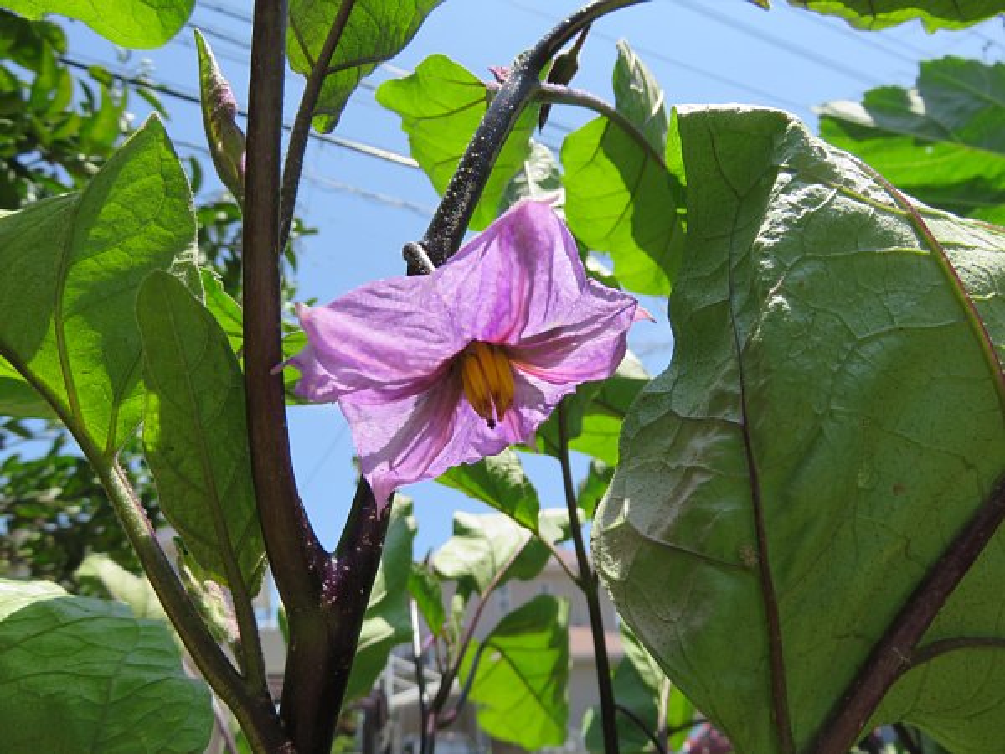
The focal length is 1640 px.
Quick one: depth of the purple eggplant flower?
243 mm
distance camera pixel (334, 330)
219 mm
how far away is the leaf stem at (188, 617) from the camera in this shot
211 mm
